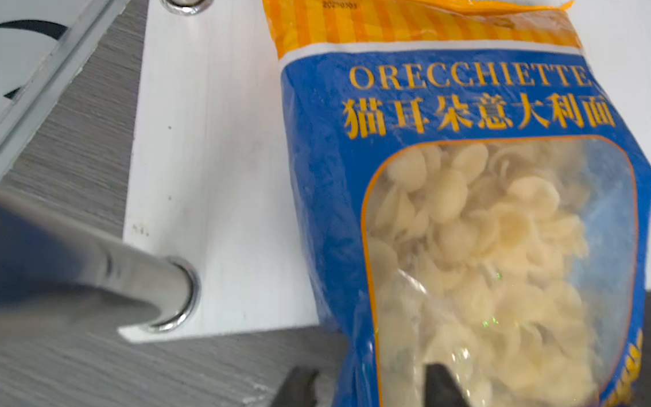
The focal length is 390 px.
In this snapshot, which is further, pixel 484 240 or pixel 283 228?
pixel 283 228

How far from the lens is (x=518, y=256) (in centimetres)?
15.8

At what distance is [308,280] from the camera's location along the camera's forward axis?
0.626ft

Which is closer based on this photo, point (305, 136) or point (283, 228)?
point (305, 136)

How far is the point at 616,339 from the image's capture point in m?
0.16

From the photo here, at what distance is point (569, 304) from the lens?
0.16m

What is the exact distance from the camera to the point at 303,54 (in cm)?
17.2

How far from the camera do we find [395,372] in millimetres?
144

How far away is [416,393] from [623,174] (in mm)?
130

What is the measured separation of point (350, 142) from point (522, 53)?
0.348 ft

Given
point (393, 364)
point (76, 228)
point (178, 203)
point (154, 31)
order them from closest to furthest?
point (76, 228) < point (393, 364) < point (178, 203) < point (154, 31)

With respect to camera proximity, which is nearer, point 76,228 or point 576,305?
point 76,228

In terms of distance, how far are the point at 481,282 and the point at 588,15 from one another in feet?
0.73

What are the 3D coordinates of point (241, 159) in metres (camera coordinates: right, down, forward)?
(-0.042, -0.022, 0.203)

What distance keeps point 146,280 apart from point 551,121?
7.09 inches

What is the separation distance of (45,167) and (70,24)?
0.15 meters

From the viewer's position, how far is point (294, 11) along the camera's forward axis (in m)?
0.19

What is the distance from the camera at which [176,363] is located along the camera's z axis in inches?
9.42

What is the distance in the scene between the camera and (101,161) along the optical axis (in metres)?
0.27

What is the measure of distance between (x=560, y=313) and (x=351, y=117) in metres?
0.12

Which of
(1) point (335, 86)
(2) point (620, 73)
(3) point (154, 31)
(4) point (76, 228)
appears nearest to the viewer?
(4) point (76, 228)

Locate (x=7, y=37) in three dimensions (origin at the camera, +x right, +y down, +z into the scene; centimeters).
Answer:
(-23.8, -11.9, 30.7)

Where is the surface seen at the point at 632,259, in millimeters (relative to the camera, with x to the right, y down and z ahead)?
(139, 23, 163)
